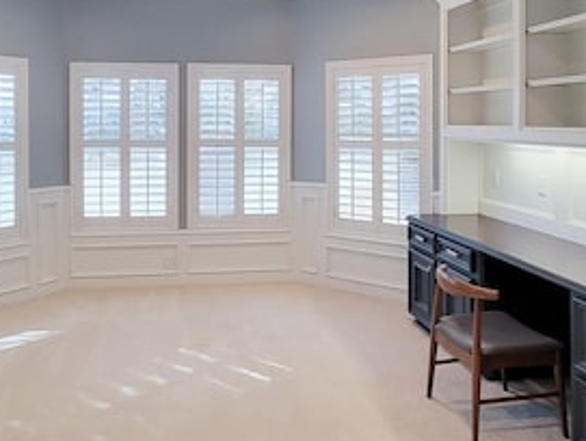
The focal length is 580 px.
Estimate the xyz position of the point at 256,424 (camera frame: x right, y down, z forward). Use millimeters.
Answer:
(-214, 1028, 3266)

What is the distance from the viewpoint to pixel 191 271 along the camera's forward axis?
572 cm

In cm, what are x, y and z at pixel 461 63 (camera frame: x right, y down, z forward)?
(128, -123, 443)

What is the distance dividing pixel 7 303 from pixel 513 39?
14.8 feet

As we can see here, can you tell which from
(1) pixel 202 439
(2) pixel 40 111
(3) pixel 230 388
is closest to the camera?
(1) pixel 202 439

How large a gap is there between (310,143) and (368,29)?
1220 millimetres

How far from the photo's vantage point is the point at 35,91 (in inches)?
195

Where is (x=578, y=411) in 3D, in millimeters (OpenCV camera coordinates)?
(1292, 834, 2993)

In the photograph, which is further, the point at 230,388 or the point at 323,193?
the point at 323,193

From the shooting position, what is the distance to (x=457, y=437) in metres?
3.22

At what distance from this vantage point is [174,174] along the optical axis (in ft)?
18.2

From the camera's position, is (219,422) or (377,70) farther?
(377,70)

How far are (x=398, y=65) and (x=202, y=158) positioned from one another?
80.2 inches

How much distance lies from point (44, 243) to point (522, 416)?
4025 millimetres

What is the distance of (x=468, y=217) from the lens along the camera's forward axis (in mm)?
4703

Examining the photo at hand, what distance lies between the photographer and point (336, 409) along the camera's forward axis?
346cm

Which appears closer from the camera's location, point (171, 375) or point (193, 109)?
point (171, 375)

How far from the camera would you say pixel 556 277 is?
9.83 feet

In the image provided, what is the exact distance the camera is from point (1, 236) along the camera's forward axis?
4.91 m

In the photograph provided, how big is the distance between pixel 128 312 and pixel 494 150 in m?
3.23

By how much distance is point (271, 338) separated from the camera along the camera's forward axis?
446cm

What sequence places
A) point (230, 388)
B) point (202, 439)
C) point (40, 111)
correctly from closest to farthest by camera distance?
point (202, 439) < point (230, 388) < point (40, 111)

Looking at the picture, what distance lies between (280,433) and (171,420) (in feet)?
1.91
